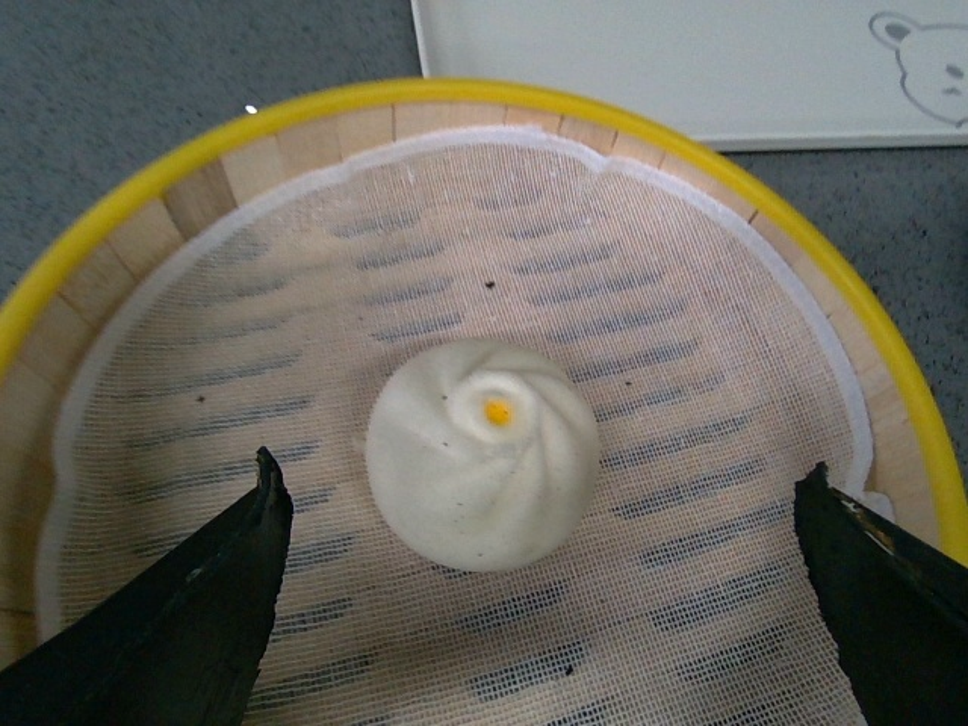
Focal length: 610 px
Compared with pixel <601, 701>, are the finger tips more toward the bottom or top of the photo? top
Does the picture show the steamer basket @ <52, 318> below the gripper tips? no
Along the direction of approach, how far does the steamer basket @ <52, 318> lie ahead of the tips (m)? 0.045
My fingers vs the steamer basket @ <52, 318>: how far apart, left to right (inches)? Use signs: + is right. -4.2
